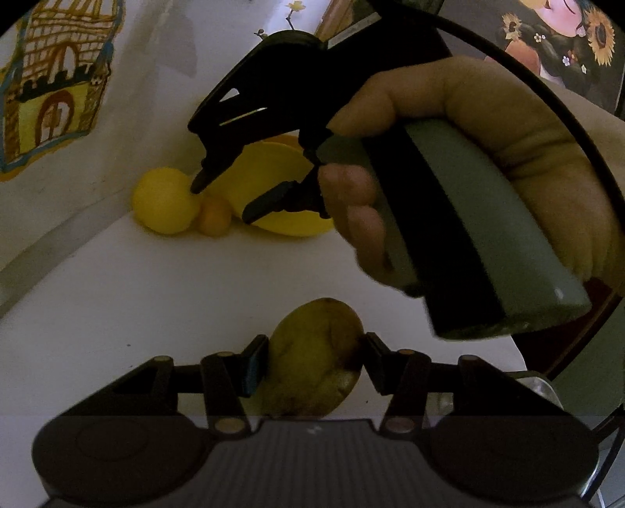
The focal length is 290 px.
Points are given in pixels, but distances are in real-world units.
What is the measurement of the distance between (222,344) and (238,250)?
0.339 ft

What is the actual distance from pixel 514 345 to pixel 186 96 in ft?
1.629

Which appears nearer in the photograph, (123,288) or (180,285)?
(123,288)

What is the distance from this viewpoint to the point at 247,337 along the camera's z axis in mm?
175

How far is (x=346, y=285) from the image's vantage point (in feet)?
0.891

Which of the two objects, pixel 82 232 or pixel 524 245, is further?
pixel 82 232

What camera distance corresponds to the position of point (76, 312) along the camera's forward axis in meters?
0.125

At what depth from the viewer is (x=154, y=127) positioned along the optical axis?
194 millimetres

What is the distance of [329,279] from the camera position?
10.58 inches

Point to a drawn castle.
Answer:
[55,78]

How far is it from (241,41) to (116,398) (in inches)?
13.73

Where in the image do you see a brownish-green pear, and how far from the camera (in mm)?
(315, 358), 119 mm

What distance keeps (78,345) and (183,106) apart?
0.742 ft

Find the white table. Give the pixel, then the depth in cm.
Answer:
(117, 313), 14.1 cm

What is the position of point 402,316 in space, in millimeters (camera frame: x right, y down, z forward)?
(84, 43, 268)

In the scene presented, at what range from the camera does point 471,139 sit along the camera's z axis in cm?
7.2

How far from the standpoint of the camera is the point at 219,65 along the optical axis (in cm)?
24.0

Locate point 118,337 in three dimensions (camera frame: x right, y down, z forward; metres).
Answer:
(-0.109, 0.037, 0.130)

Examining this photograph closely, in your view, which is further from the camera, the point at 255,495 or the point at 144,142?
the point at 144,142

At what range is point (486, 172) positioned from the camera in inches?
2.53
